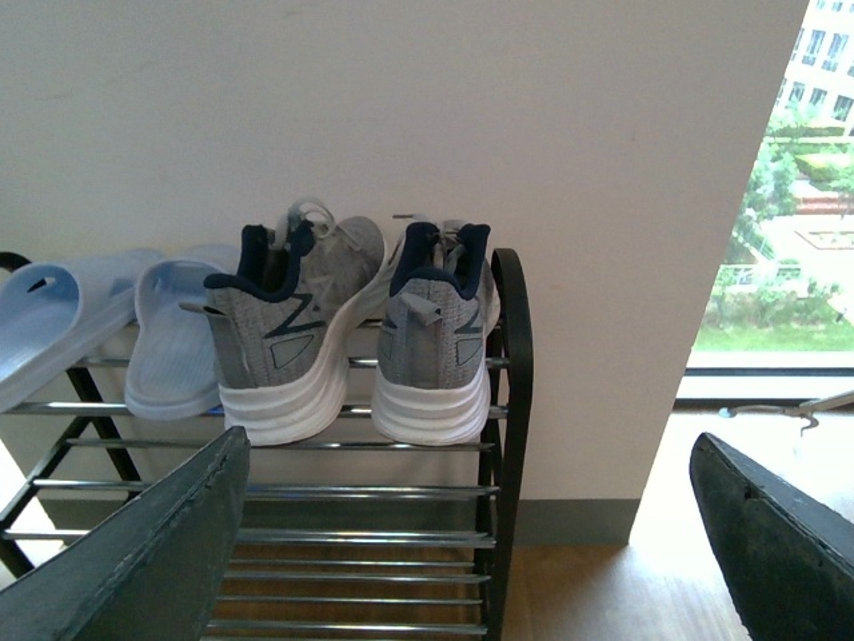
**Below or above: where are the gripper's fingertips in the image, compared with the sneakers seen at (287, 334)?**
Below.

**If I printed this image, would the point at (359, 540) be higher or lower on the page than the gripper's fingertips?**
Lower.

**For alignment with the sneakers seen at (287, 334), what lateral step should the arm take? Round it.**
Left: 4 inches.

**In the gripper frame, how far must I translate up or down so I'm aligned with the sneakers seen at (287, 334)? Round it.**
Down: 4 inches.

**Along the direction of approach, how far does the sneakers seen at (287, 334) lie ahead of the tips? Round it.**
8 inches.

